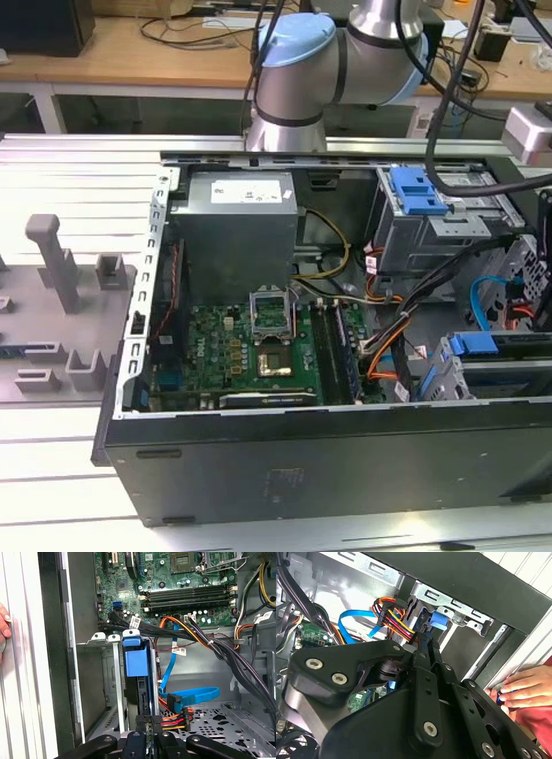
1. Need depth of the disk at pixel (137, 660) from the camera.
The depth is 0.173 m.
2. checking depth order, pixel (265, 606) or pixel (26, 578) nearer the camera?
Pixel (265, 606), by the look of it.
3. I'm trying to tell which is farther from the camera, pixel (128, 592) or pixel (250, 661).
Pixel (128, 592) is the more distant one.
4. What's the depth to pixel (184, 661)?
The depth is 0.323 m.
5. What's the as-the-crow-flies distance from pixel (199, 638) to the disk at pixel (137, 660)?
Somewhere around 0.121 m.
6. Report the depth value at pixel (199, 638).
The camera is 0.248 m from pixel (199, 638).
